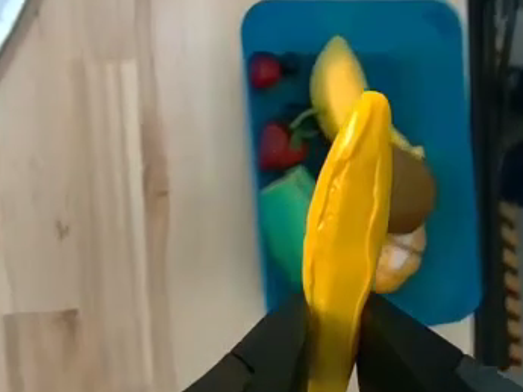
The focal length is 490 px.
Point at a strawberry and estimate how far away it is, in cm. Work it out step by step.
Position in the image: (282, 150)
Edges: (259, 146), (303, 146)
Span in pixels = 303 − 259 = 44 px
Real span ≈ 2.7 cm
Distance from the camera = focal length × real span / span in pixels = 490 × 2.7 / 44 = 30.1 cm
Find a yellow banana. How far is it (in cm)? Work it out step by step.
Position in the image: (353, 186)
Edges: (305, 245), (379, 253)
Span in pixels = √((379 − 305)² + (253 − 245)²) = 74 px
Real span ≈ 1.4 cm
Distance from the camera = focal length × real span / span in pixels = 490 × 1.4 / 74 = 9.3 cm
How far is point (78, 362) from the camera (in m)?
0.310
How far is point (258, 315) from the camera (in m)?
0.332
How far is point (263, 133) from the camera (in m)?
0.299
